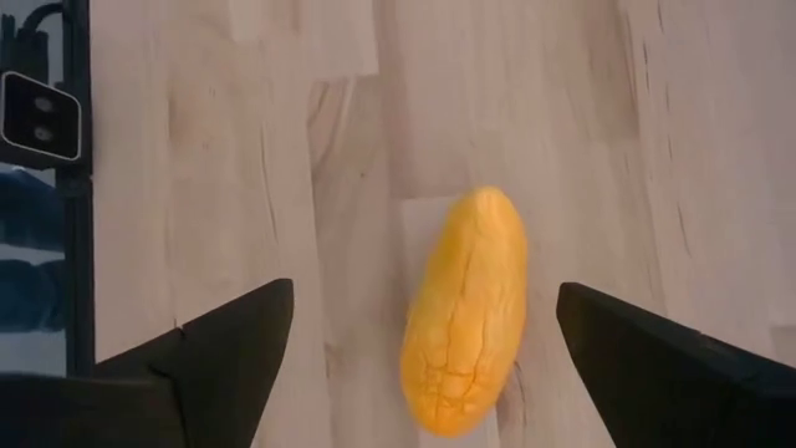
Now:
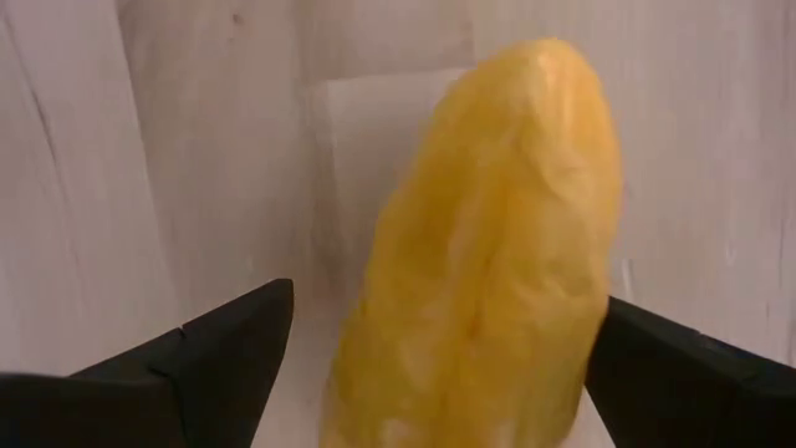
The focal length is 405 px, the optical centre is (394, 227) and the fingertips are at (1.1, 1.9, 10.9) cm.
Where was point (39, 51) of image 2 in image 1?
[275, 187]
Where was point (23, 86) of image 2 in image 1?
[266, 202]
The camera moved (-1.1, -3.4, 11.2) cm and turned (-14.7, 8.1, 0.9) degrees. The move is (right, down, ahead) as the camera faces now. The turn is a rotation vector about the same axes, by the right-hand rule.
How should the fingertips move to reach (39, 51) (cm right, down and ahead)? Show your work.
Same point in image 1: (275, 187)
Lens distortion: small
Without the rotation = (275, 187) rotated by (14.7, -8.1, -0.9) degrees = (198, 74)
Shift in x = 198 - 39 = 159 px
Pixels from centre = 198 - 394 = -196 px
Depth = (focal length * move right - pixels from centre * move ahead) / shift = (405 * (-1.1) - (-196) * 11.2) / 159 = (-445.5 - (-2195.2)) / 159 = 1749.7 / 159 = 11.0 cm
Right of the camera ≈ -9.8 cm
Down from the camera ≈ -4.8 cm
Offset = (right, down, depth) - fingertips = (-9.8, -4.8, 11.0) - (1.1, 1.9, 10.9) = (-10.9, -6.7, 0.1) cm
Between the fingers? no
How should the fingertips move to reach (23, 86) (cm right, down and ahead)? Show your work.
Same point in image 1: (266, 202)
Lens distortion: small
Without the rotation = (266, 202) rotated by (14.7, -8.1, -0.9) degrees = (189, 91)
Shift in x = 189 - 23 = 166 px
Pixels from centre = 189 - 394 = -205 px
Depth = (focal length * move right - pixels from centre * move ahead) / shift = (405 * (-1.1) - (-205) * 11.2) / 166 = (-445.5 - (-2296)) / 166 = 1850.5 / 166 = 11.1 cm
Right of the camera = (x - centre x) * depth / focal length = (23 - 394) * 11.1 / 405 = -10.2 cm
Down from the camera = (y - centre y) * depth / focal length = (86 - 227) * 11.1 / 405 = -3.9 cm
Offset = (right, down, depth) - fingertips = (-10.2, -3.9, 11.1) - (1.1, 1.9, 10.9) = (-11.3, -5.8, 0.2) cm
Between the fingers? no
